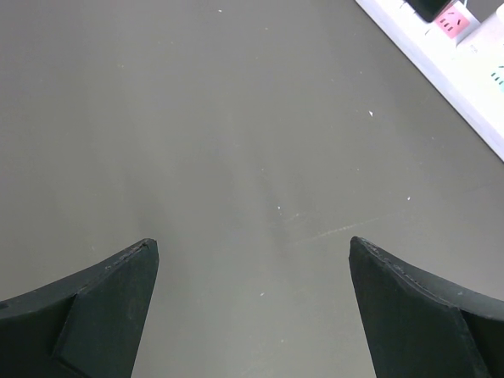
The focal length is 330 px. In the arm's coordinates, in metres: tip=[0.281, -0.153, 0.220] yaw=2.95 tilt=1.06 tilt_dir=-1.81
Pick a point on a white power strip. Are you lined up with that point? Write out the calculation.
White power strip: pixel (477, 82)
Spot straight below the gripper: (237, 258)
Offset right in the picture ~ 0.265 m
Offset up in the picture ~ 0.193 m
Picture right, in the arm's axes = (cos(yaw), sin(yaw)) = (cos(2.95), sin(2.95)) = (-0.982, 0.190)
Picture up, in the arm's axes = (-sin(yaw), cos(yaw)) = (-0.190, -0.982)
Move = offset right * picture right + offset up * picture up = 0.265 * (-0.982, 0.190) + 0.193 * (-0.190, -0.982) = (-0.297, -0.139) m
New position = tip + move = (0.281, -0.153) + (-0.297, -0.139) = (-0.016, -0.292) m
Length of the move = sqrt((-0.297)**2 + (-0.139)**2) = 0.328 m
Lined up (within 0.02 m)? 0.328 >= 0.02, so no
